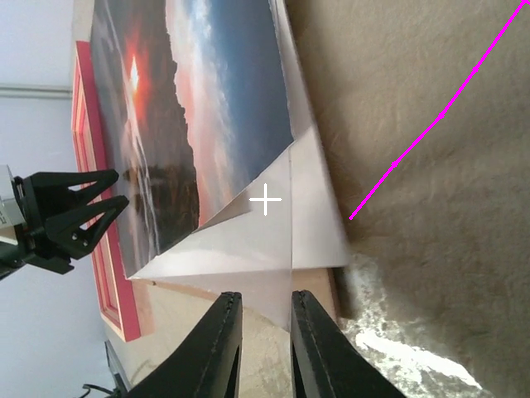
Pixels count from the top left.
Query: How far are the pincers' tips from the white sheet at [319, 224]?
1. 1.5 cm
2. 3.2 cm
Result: 2.
